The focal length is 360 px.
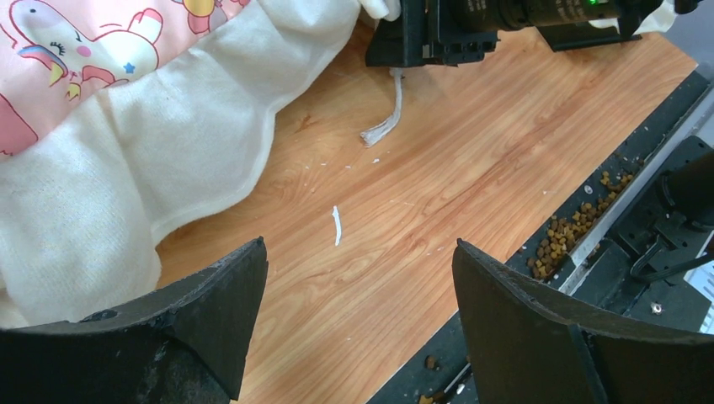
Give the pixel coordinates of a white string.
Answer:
[397,108]

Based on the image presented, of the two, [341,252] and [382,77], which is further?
[382,77]

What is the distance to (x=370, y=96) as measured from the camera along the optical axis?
353 millimetres

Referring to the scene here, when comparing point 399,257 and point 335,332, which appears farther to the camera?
point 399,257

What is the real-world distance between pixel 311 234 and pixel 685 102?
535mm

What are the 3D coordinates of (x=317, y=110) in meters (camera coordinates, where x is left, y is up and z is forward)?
(0.042, 0.087, 0.333)

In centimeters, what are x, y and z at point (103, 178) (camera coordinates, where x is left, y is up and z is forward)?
(10.5, 1.1, 14.5)

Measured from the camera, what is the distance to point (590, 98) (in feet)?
1.363

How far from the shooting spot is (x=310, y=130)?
322 mm

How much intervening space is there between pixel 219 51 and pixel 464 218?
22.6 cm

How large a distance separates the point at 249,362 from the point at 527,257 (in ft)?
0.820

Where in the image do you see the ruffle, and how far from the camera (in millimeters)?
(167, 143), 172 millimeters

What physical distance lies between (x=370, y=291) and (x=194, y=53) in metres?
0.190

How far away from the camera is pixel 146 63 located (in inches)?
6.00

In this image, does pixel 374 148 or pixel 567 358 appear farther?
pixel 374 148

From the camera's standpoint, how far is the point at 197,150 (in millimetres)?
183

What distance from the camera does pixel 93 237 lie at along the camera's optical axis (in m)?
0.142

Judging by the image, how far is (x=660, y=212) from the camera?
35.0 centimetres

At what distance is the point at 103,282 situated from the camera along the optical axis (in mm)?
147
